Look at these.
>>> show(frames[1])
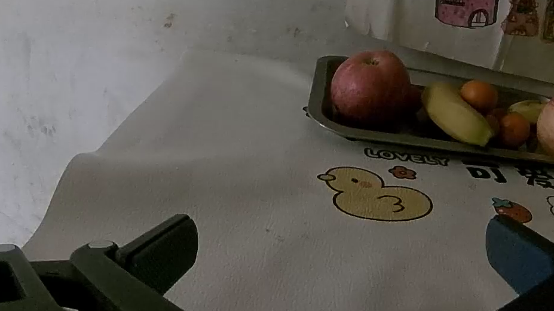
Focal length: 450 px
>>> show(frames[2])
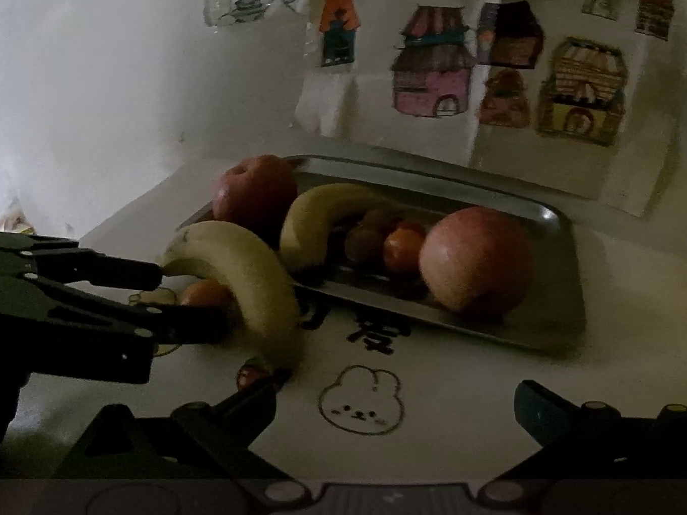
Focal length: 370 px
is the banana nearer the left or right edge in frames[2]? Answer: left
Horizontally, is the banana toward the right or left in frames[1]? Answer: right
